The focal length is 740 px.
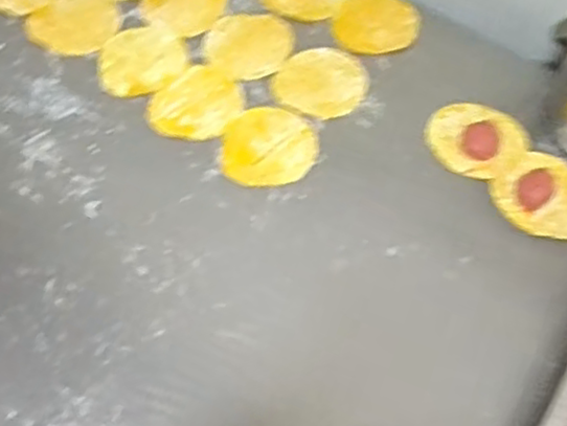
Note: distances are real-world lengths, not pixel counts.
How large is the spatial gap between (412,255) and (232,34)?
0.885ft

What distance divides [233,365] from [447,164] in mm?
266

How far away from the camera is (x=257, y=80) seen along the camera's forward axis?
2.227ft

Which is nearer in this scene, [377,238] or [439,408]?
[439,408]

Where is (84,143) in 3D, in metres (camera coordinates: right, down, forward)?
(-0.173, -0.060, 0.620)

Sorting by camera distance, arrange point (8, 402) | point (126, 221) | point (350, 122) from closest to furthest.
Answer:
point (8, 402) → point (126, 221) → point (350, 122)

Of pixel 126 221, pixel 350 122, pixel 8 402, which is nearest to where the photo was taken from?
pixel 8 402

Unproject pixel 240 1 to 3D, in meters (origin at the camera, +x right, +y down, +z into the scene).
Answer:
(-0.044, -0.209, 0.720)

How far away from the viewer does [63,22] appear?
2.215 feet

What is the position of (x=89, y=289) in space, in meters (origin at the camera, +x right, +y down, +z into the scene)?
(-0.152, 0.059, 0.561)

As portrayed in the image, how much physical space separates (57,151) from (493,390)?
1.303 ft

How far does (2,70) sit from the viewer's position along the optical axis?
2.101 feet

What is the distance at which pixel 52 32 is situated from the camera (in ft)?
2.19

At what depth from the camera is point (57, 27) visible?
670mm

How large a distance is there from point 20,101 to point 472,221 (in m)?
0.41

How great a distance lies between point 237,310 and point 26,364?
0.534 ft

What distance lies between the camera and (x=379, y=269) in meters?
0.60

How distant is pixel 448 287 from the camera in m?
0.61

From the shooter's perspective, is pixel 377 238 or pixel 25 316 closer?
pixel 25 316

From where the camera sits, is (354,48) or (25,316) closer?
(25,316)

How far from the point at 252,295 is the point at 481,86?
1.026ft

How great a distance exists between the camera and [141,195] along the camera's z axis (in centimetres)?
60.5

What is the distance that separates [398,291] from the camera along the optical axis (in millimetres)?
599
